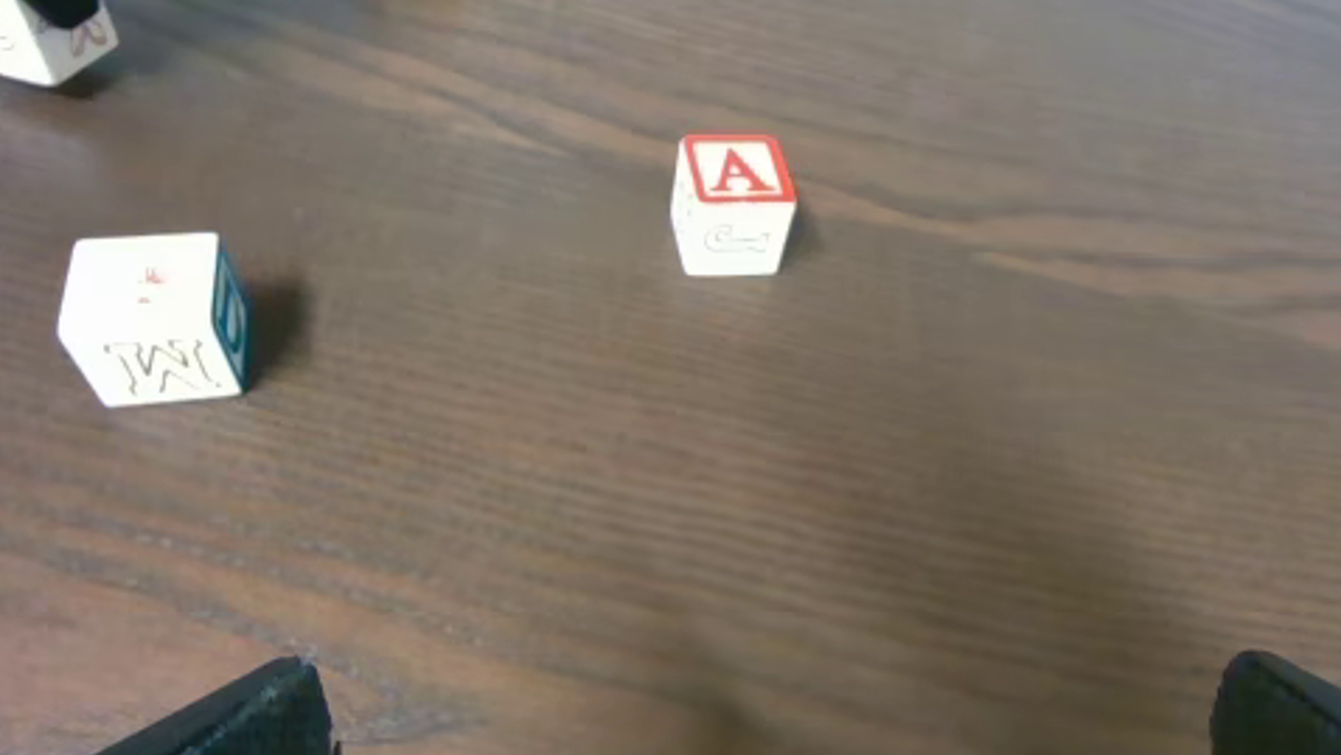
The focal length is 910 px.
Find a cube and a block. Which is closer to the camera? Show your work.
Cube: pixel (730, 186), depth ≈ 25.8 cm
Block: pixel (152, 326), depth ≈ 20.2 cm
Depths: 20.2 < 25.8
Closer: block
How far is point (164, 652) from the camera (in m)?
0.189
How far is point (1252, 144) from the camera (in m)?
0.379
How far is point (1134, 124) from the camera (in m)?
0.371
